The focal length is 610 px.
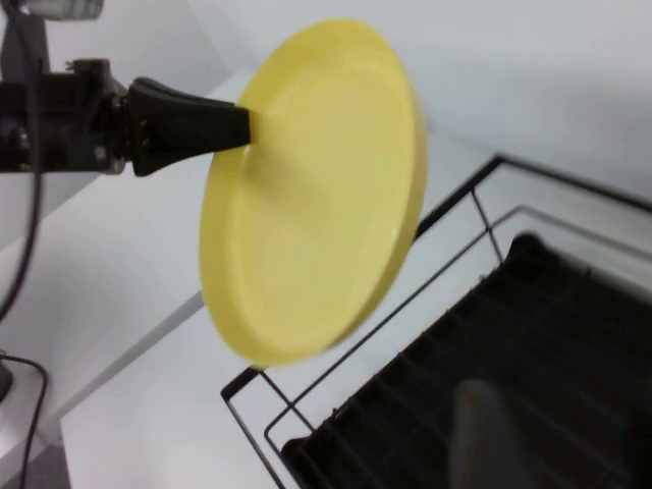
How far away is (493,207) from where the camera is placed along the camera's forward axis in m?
0.596

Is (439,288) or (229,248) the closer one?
(229,248)

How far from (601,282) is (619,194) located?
0.282 ft

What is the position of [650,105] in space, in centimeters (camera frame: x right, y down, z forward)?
(26.0, -11.4, 48.2)

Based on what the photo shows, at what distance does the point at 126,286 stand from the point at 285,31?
0.455 meters

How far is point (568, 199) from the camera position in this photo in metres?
0.560

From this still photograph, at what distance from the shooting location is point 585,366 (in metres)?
0.447

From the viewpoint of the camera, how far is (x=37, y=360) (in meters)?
0.819

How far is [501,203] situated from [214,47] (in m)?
0.906

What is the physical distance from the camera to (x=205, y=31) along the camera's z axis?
128.4 cm

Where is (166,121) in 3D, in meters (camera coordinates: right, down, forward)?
(-0.090, -0.078, 0.367)

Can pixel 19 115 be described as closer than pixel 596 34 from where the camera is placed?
Yes

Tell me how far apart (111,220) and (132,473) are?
489mm

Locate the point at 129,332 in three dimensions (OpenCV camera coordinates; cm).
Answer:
(-23.1, 9.9, 75.6)

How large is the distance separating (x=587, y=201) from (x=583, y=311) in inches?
4.71

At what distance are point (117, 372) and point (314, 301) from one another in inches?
19.99

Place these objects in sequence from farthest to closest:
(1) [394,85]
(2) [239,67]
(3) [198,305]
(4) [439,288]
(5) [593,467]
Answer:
1. (2) [239,67]
2. (3) [198,305]
3. (4) [439,288]
4. (5) [593,467]
5. (1) [394,85]

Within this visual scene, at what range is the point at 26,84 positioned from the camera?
32.1cm

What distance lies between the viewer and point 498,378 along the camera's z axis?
474 millimetres

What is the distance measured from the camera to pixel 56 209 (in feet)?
3.932

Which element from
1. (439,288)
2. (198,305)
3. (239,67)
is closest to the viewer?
(439,288)

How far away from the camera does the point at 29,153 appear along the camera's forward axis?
339 millimetres
